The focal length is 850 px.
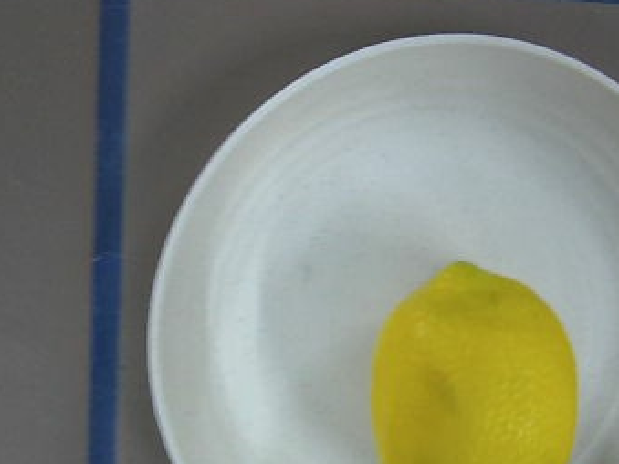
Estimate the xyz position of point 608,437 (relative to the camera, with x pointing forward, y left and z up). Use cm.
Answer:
(30.5, -11.0, -7.5)

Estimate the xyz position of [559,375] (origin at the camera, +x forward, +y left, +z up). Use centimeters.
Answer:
(28.2, -8.4, -4.8)

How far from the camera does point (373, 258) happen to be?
0.960 feet

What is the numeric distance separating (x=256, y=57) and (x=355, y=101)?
36 millimetres

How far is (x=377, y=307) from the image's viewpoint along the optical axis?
294 millimetres

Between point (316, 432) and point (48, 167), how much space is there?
128 millimetres

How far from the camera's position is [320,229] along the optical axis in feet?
0.956

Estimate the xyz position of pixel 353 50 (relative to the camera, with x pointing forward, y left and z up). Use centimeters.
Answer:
(29.4, -1.5, 6.1)

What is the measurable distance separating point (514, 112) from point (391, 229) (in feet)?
0.185

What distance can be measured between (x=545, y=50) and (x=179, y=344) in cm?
15.5

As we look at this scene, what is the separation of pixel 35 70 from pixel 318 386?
0.142 m

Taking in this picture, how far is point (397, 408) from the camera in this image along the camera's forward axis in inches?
11.14

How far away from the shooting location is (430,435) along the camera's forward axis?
0.274 m

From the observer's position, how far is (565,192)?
296 millimetres

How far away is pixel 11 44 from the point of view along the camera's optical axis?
286mm

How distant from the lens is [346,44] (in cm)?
29.4

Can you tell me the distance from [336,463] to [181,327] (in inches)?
2.87

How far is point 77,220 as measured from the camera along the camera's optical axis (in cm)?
28.8
